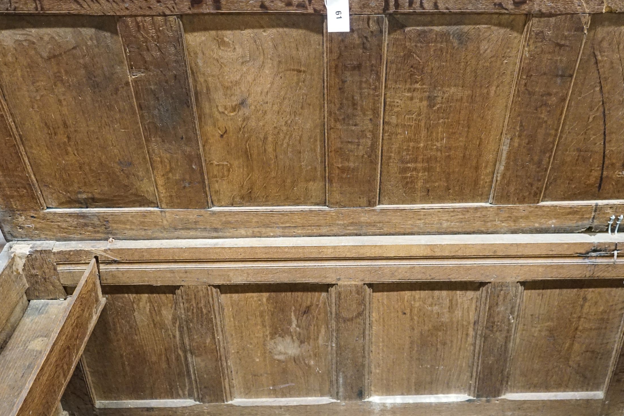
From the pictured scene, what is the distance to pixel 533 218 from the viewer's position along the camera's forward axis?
65.5 inches

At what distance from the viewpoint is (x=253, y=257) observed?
1.73 metres

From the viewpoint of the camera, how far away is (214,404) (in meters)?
2.02

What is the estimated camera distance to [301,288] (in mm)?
1811

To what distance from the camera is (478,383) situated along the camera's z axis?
1.95 m

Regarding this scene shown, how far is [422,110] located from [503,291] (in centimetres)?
65

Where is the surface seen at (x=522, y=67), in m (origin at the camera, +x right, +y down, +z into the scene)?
(0.50, -0.33, 1.40)

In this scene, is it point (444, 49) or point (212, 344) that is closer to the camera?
point (444, 49)

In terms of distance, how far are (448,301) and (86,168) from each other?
1100mm

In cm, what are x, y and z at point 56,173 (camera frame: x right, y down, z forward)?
(-66, -9, 162)

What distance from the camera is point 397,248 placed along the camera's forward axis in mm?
1704

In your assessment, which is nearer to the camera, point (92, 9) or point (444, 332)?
point (92, 9)

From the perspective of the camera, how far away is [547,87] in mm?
1427

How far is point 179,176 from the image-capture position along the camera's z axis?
1613 mm

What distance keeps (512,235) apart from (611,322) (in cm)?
48

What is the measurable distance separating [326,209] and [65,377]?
0.80 metres

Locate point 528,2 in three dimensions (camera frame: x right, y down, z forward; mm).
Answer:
(479, -452, 1301)

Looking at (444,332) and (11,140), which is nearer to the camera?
(11,140)

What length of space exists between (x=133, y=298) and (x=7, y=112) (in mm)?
631

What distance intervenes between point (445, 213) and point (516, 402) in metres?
0.78

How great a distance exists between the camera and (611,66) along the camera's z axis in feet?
4.58
